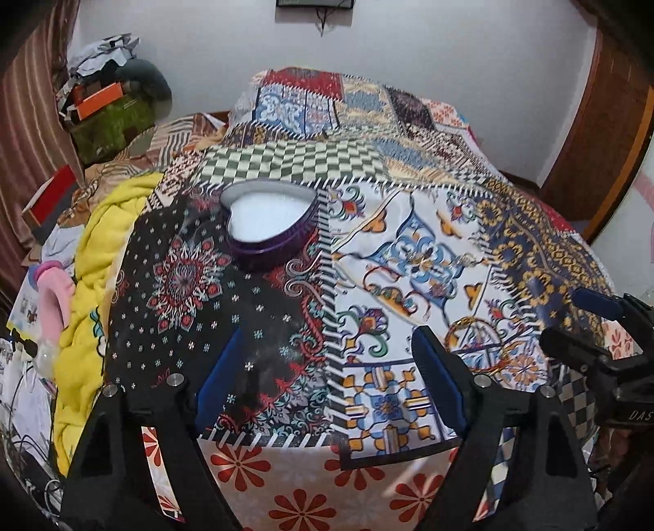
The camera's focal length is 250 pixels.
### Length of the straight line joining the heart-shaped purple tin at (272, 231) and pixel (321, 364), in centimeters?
roughly 11.7 centimeters

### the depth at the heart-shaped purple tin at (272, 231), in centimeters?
roughly 21.1 centimeters

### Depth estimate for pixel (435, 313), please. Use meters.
roughly 0.201 meters

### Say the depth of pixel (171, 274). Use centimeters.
roughly 21.3 centimeters

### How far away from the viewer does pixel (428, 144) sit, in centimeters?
roughly 58.9 centimeters

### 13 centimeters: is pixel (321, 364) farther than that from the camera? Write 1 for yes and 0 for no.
1

